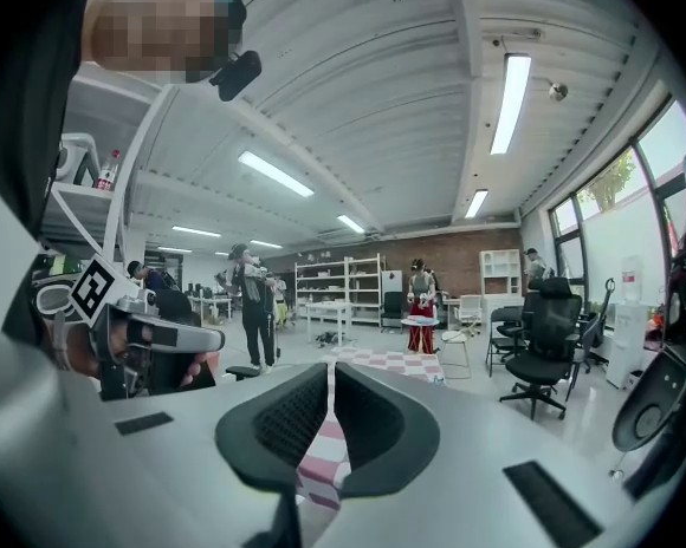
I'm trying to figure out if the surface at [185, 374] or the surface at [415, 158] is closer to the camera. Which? The surface at [185, 374].
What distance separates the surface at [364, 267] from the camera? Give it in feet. 18 ft.
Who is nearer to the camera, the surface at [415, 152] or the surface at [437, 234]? The surface at [415, 152].
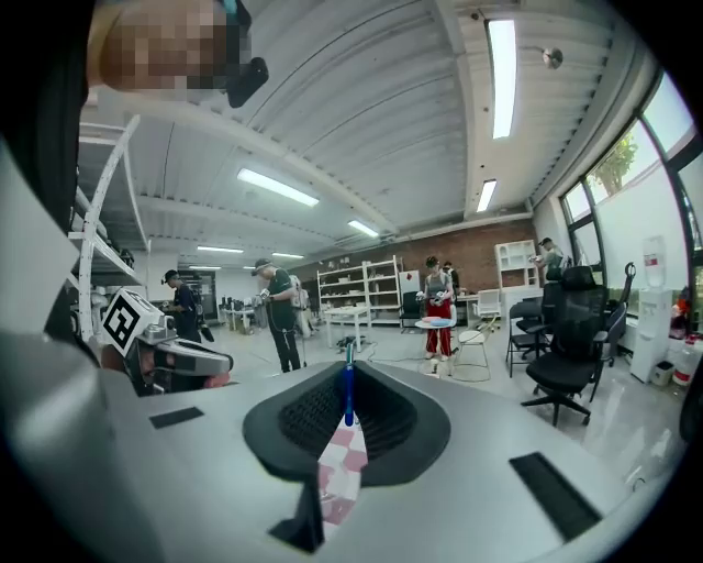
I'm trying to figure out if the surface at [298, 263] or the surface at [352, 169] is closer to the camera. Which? The surface at [352, 169].
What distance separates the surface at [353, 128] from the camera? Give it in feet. 5 ft.
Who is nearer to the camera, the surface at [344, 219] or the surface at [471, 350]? The surface at [471, 350].
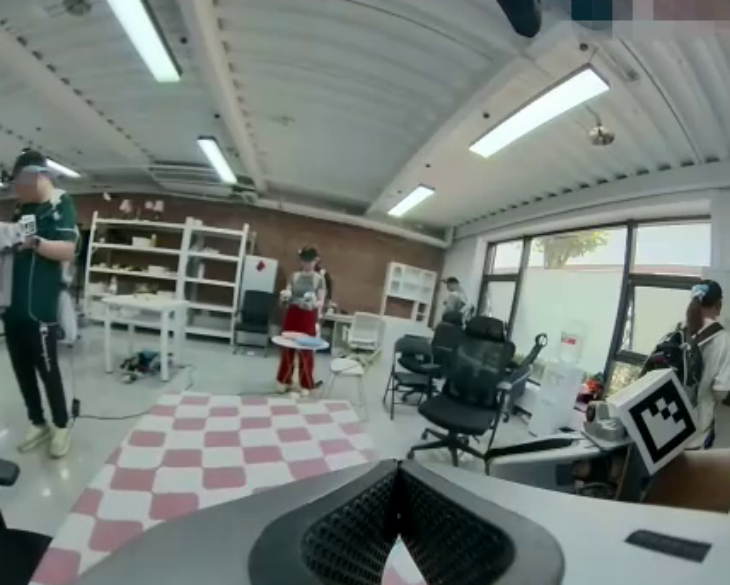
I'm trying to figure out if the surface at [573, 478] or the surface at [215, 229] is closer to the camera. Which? The surface at [573, 478].
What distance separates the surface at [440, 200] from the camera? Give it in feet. 13 ft.
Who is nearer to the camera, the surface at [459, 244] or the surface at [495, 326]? The surface at [495, 326].
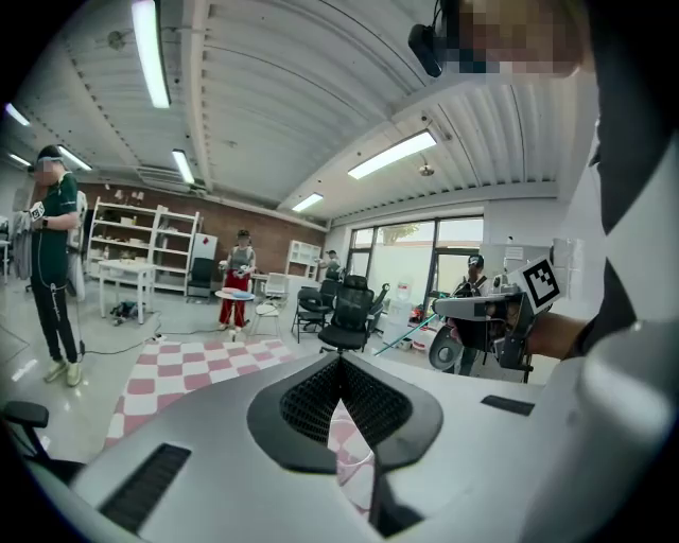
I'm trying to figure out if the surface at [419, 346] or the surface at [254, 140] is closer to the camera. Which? The surface at [254, 140].
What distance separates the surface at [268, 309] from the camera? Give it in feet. 7 ft.
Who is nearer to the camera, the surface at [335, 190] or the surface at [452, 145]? The surface at [452, 145].
